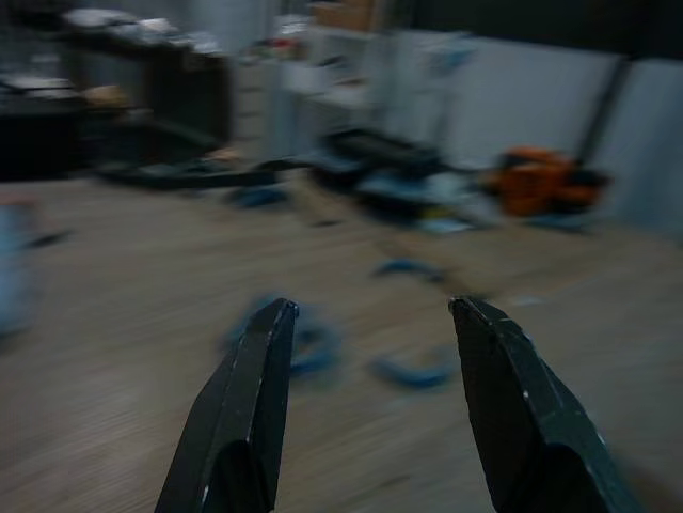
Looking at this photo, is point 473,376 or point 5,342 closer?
point 473,376

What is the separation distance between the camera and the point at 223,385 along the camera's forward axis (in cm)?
7.6

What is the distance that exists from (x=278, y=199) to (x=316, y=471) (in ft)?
1.378

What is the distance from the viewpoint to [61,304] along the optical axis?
332 mm

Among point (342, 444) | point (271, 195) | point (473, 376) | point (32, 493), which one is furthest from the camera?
point (271, 195)

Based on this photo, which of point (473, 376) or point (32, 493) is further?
point (32, 493)

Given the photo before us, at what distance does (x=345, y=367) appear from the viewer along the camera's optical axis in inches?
12.43

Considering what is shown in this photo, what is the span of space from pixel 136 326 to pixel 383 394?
18.9 cm

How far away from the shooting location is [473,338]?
0.321 feet

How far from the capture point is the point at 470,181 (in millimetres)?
756

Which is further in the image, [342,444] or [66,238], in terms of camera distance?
[66,238]

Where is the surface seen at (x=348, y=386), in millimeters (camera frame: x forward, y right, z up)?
(299, 1, -90)

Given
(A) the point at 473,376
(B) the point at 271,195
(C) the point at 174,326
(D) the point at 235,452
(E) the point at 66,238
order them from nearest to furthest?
(D) the point at 235,452, (A) the point at 473,376, (C) the point at 174,326, (E) the point at 66,238, (B) the point at 271,195

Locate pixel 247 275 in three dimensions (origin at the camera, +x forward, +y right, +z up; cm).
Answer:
(41.2, -9.4, -1.9)

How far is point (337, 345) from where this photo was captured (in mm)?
335

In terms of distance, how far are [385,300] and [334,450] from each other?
0.584 ft

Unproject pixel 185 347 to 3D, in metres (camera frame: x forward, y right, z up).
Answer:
(0.310, -0.115, -0.066)

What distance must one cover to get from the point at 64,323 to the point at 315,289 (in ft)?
0.657

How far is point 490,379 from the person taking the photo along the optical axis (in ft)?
0.286

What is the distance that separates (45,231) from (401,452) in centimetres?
40.0

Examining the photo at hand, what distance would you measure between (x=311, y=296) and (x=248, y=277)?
0.064 metres

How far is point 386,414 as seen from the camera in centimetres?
28.2

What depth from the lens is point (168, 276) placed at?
0.390 m
